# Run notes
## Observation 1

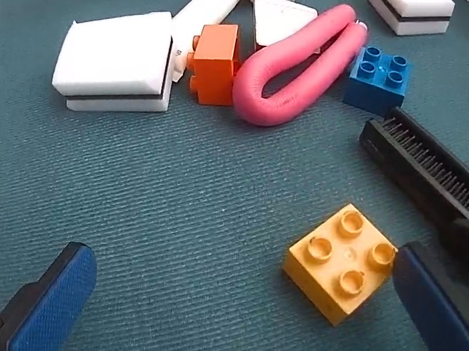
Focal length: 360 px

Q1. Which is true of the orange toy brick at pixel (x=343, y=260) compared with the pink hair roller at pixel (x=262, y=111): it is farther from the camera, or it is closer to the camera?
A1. closer

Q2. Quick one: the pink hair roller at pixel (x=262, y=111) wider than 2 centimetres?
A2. yes

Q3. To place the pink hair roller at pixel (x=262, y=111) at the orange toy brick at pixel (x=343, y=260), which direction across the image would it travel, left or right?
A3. right

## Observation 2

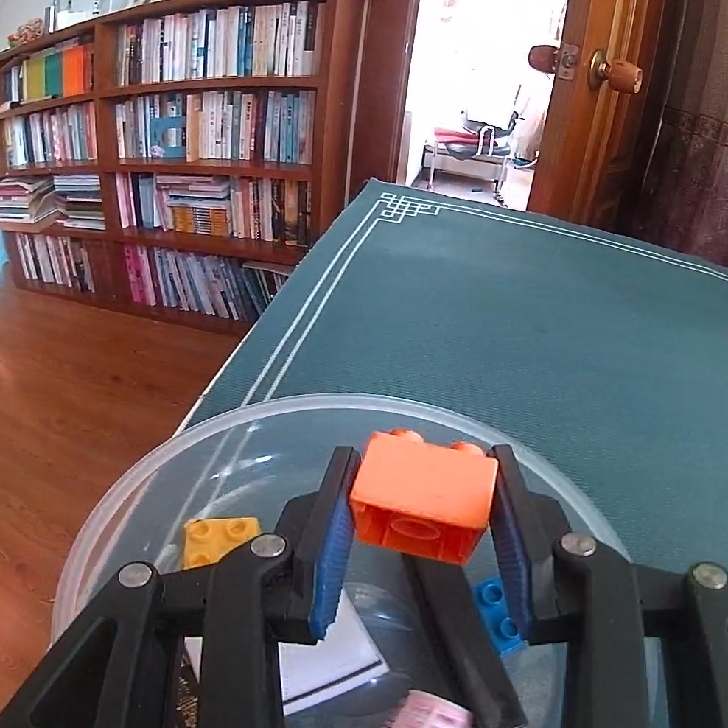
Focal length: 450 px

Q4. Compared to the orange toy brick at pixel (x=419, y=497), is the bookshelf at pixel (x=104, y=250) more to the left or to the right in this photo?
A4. left

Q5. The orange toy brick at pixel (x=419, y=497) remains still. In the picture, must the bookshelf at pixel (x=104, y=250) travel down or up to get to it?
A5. down

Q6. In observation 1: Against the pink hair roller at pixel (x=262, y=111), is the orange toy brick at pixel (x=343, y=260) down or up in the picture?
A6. down

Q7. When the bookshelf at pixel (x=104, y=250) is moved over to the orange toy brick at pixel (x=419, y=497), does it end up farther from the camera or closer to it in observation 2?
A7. closer

